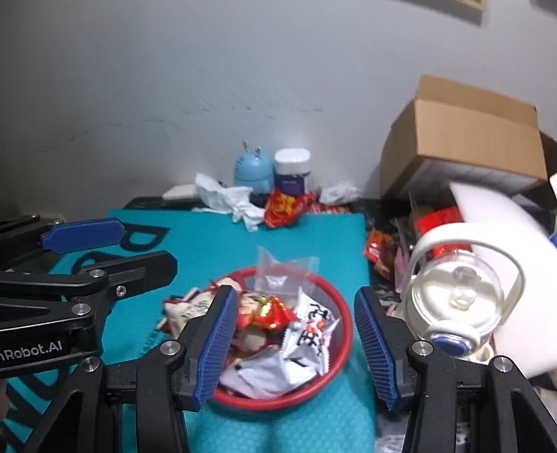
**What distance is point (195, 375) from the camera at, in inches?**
2.8 inches from the camera.

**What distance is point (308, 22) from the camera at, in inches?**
16.6 inches from the camera.

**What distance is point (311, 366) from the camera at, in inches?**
8.8 inches from the camera.

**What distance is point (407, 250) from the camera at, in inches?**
14.4 inches from the camera.

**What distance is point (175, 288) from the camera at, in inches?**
16.1 inches from the camera.

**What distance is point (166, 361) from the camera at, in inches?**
2.8 inches from the camera.

